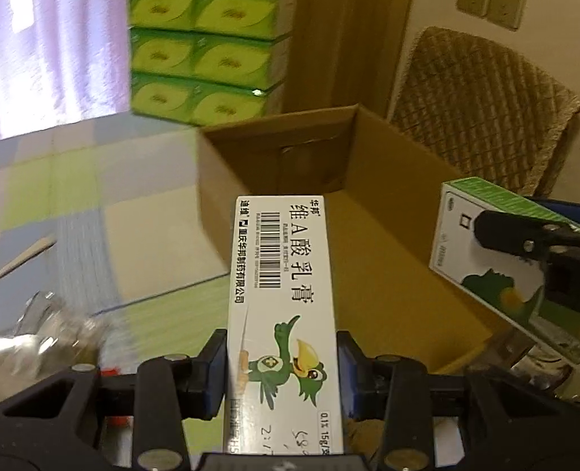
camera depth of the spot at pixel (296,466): 0.060 m
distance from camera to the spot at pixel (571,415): 0.063 m
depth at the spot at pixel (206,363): 0.115 m
